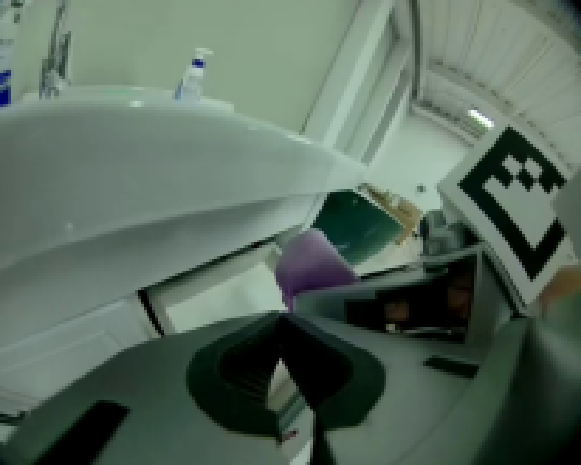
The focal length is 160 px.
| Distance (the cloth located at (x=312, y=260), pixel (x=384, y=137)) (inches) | 118.9 |
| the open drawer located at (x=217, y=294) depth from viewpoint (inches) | 10.4 |
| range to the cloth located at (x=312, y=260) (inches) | 6.0 |
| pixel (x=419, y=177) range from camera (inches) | 121.6 |
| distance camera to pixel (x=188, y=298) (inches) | 9.1 |
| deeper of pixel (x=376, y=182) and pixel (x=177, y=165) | pixel (x=376, y=182) |
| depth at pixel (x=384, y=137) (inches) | 88.6 |
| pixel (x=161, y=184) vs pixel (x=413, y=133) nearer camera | pixel (x=161, y=184) |
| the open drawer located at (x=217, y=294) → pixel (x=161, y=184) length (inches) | 10.5 |
